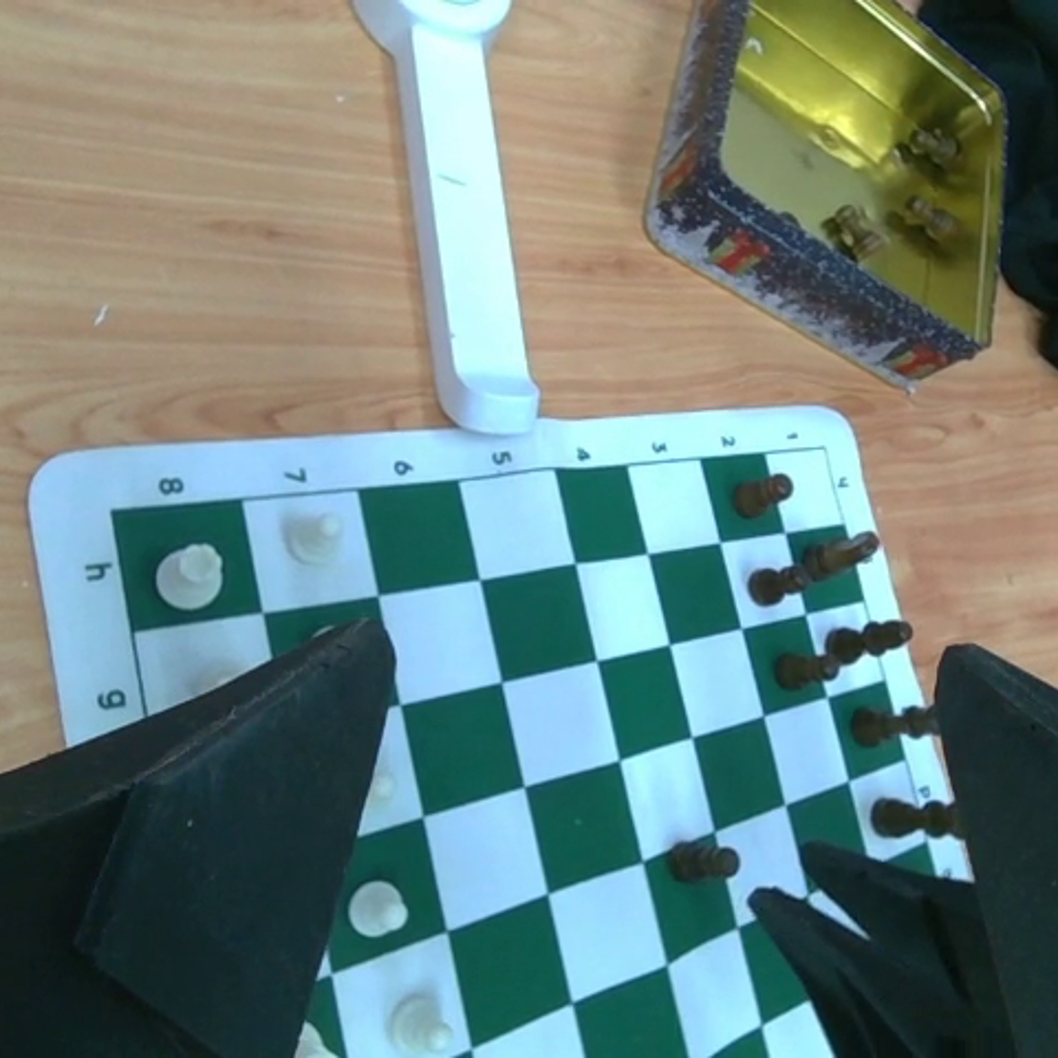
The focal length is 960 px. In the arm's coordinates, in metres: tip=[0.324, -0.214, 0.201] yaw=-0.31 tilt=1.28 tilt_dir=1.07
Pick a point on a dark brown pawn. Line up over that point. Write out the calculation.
Dark brown pawn: at (704, 860)
Where the gripper would land: (347, 768)
Error right in the picture ≈ 0.131 m
Error up in the picture ≈ -0.024 m
Picture right, in the arm's axes = (cos(yaw), sin(yaw)) = (cos(-0.31), sin(-0.31)) = (0.952, -0.305)
Picture up, in the arm's axes = (-sin(yaw), cos(yaw)) = (0.305, 0.952)
Move = error right × picture right + error up × picture up = 0.131 × (0.952, -0.305) + (-0.024) × (0.305, 0.952) = (0.117, -0.063) m
Goal = tip + move = (0.324, -0.214) + (0.117, -0.063) = (0.441, -0.277) m
Length of the move = √(0.117² + (-0.063)²) = 0.133 m
Already lined up (within 0.02 m)? 0.133 ≥ 0.02, so no
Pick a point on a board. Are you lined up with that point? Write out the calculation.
Board: at (598, 737)
Where the gripper would land: (347, 768)
Error right in the picture ≈ 0.089 m
Error up in the picture ≈ 0.018 m
Picture right, in the arm's axes = (cos(yaw), sin(yaw)) = (cos(-0.31), sin(-0.31)) = (0.952, -0.305)
Picture up, in the arm's axes = (-sin(yaw), cos(yaw)) = (0.305, 0.952)
Move = error right × picture right + error up × picture up = 0.089 × (0.952, -0.305) + 0.018 × (0.305, 0.952) = (0.090, -0.010) m
Goal = tip + move = (0.324, -0.214) + (0.090, -0.010) = (0.414, -0.224) m
Length of the move = √(0.090² + (-0.010)²) = 0.091 m
Lined up (within 0.02 m)? 0.091 ≥ 0.02, so no
